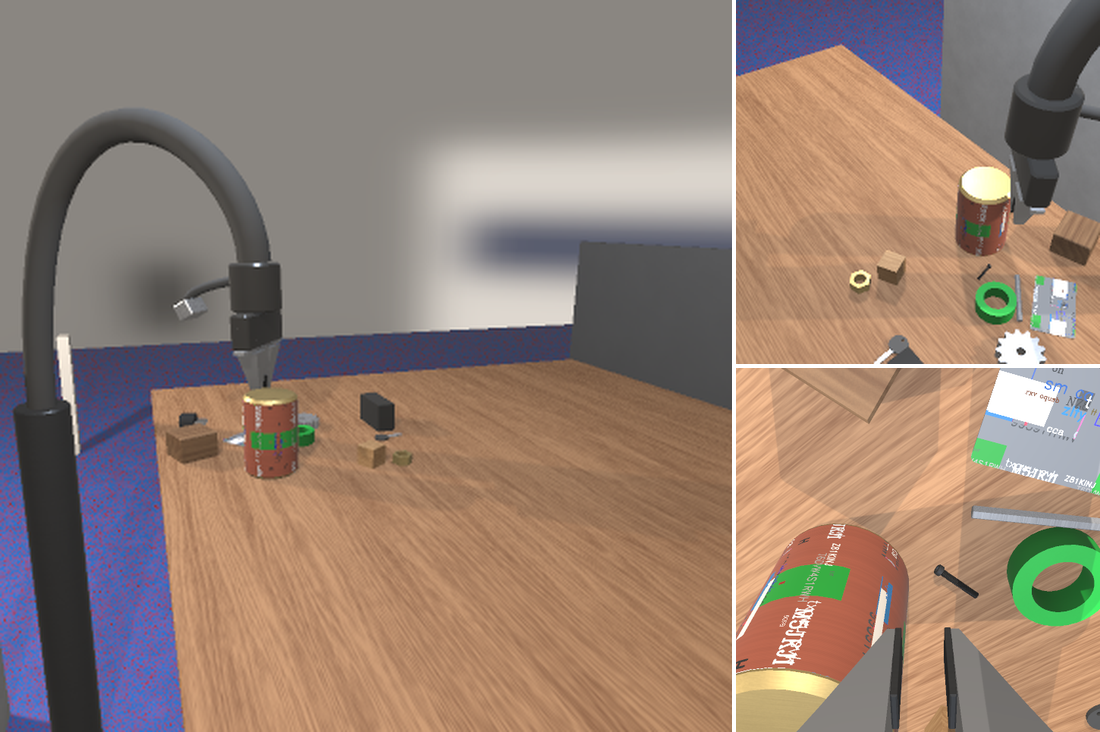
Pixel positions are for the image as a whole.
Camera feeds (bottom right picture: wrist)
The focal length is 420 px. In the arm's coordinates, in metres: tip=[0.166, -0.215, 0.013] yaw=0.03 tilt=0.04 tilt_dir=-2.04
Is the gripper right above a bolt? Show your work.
Bolt: at (954, 581)
Spot straight below the gripper: (925, 523)
Gap right in the picture ≈ 0.016 m
Gap up in the picture ≈ -0.034 m
Picture right, in the arm's axes = (cos(yaw), sin(yaw)) = (cos(0.03), sin(0.03)) = (1.000, 0.030)
Picture up, in the arm's axes = (-sin(yaw), cos(yaw)) = (-0.030, 1.000)
Move = gap right × picture right + gap up × picture up = 0.016 × (1.000, 0.030) + (-0.034) × (-0.030, 1.000) = (0.017, -0.034) m
Goal = tip + move = (0.166, -0.215) + (0.017, -0.034) = (0.183, -0.249) m
Length of the move = √(0.017² + (-0.034)²) = 0.038 m
Lined up (within 0.02 m)? 0.038 ≥ 0.02, so no
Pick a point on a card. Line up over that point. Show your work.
Card: at (1072, 429)
Spot straight below the gripper: (925, 523)
Gap right in the picture ≈ 0.068 m
Gap up in the picture ≈ 0.049 m
Picture right, in the arm's axes = (cos(yaw), sin(yaw)) = (cos(0.03), sin(0.03)) = (1.000, 0.030)
Picture up, in the arm's axes = (-sin(yaw), cos(yaw)) = (-0.030, 1.000)
Move = gap right × picture right + gap up × picture up = 0.068 × (1.000, 0.030) + 0.049 × (-0.030, 1.000) = (0.067, 0.051) m
Goal = tip + move = (0.166, -0.215) + (0.067, 0.051) = (0.233, -0.164) m
Length of the move = √(0.067² + 0.051²) = 0.084 m
Lined up to begin with (within 0.02 m)? 0.084 ≥ 0.02, so no
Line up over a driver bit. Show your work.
Driver bit: at (1040, 518)
Spot straight below the gripper: (925, 523)
Gap right in the picture ≈ 0.058 m
Gap up in the picture ≈ 0.005 m
Picture right, in the arm's axes = (cos(yaw), sin(yaw)) = (cos(0.03), sin(0.03)) = (1.000, 0.030)
Picture up, in the arm's axes = (-sin(yaw), cos(yaw)) = (-0.030, 1.000)
Move = gap right × picture right + gap up × picture up = 0.058 × (1.000, 0.030) + 0.005 × (-0.030, 1.000) = (0.058, 0.007) m
Goal = tip + move = (0.166, -0.215) + (0.058, 0.007) = (0.224, -0.208) m
Length of the move = √(0.058² + 0.007²) = 0.058 m
Lined up to begin with (within 0.02 m)? 0.058 ≥ 0.02, so no
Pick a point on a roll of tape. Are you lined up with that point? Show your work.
Roll of tape: at (1069, 597)
Spot straight below the gripper: (925, 523)
Gap right in the picture ≈ 0.080 m
Gap up in the picture ≈ -0.041 m
Picture right, in the arm's axes = (cos(yaw), sin(yaw)) = (cos(0.03), sin(0.03)) = (1.000, 0.030)
Picture up, in the arm's axes = (-sin(yaw), cos(yaw)) = (-0.030, 1.000)
Move = gap right × picture right + gap up × picture up = 0.080 × (1.000, 0.030) + (-0.041) × (-0.030, 1.000) = (0.081, -0.039) m
Goal = tip + move = (0.166, -0.215) + (0.081, -0.039) = (0.247, -0.254) m
Length of the move = √(0.081² + (-0.039)²) = 0.090 m
Lined up (within 0.02 m)? 0.090 ≥ 0.02, so no
